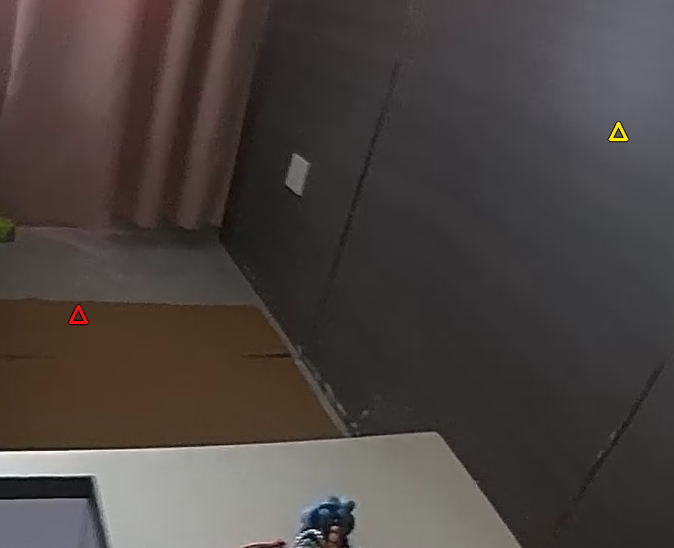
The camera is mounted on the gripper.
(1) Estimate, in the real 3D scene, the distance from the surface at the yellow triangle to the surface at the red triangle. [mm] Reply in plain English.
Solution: Close to 1151mm.
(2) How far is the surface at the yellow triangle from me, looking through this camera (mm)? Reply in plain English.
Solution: It's roughly 745mm from the lens.
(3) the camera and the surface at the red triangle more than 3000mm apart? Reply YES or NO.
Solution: NO
